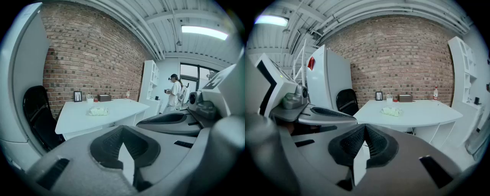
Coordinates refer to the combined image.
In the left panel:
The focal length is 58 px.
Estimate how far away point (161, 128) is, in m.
0.065
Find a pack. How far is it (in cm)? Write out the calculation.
Location: (98, 111)
Opposite edges: (88, 111), (108, 111)
Size in the image = 108 - 88 = 20 px
Physical size ~ 17.5 cm
Distance from the camera = focal length * physical size / size in the image = 58 * 17.5 / 20 = 50.8 cm
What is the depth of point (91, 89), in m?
0.827
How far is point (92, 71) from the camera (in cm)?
76.7
